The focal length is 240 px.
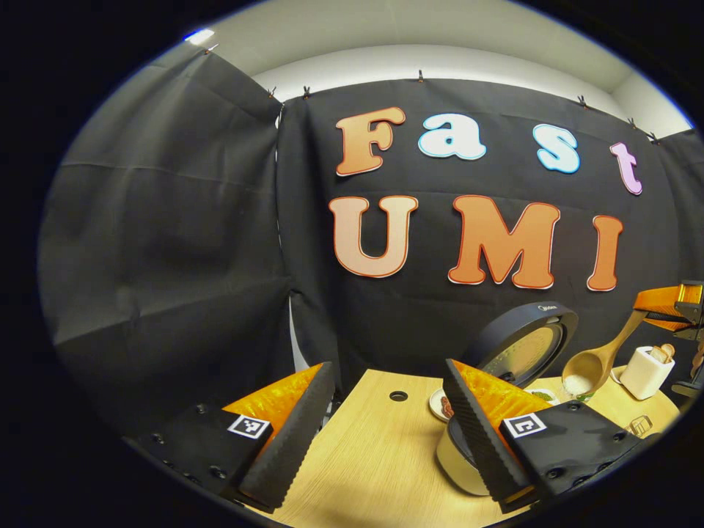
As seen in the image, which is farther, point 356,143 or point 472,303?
point 356,143

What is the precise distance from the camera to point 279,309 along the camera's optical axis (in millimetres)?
933

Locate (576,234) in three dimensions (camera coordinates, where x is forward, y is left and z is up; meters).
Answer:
(0.494, -0.717, 0.117)

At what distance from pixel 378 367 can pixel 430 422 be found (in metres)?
0.442

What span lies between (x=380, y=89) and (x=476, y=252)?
2.831 ft

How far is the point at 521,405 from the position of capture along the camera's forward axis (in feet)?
0.218

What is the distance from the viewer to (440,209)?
27.63 inches

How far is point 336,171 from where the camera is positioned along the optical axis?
2.809 ft

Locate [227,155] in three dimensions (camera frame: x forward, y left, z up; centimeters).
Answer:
(67.3, 46.0, 43.6)

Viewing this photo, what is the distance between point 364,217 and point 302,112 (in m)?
0.717

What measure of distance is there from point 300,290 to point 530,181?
1015 mm

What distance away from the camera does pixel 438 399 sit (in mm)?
579

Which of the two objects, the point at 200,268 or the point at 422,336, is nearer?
the point at 200,268

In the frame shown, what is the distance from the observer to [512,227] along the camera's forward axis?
1.964ft

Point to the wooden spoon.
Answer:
(586, 370)

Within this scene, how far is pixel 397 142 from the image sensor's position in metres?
0.739

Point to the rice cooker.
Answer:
(461, 466)

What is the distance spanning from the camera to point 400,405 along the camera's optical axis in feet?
1.917

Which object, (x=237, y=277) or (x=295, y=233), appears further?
(x=295, y=233)
